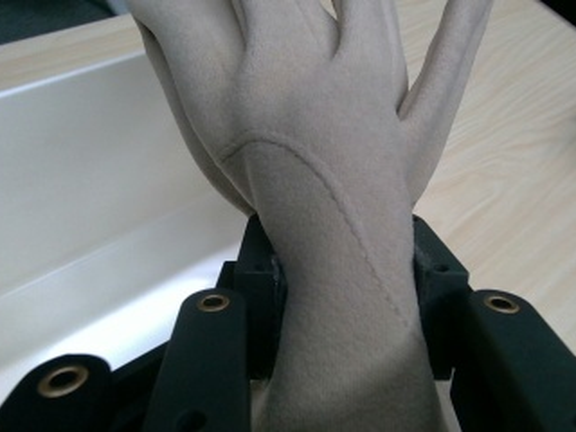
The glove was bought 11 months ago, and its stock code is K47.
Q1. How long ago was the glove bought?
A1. 11 months ago

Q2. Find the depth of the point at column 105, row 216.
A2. Roughly 28.0 centimeters

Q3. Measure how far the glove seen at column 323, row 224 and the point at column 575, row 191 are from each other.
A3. Roughly 41.9 centimeters

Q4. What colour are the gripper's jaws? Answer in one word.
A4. Black

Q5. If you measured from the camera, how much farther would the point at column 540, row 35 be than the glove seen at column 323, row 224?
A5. Roughly 43.5 centimeters

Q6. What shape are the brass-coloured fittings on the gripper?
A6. Round, like rings

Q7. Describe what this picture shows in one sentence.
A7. A black gripper holds a beige glove above a white tray and a light wood-grain surface.

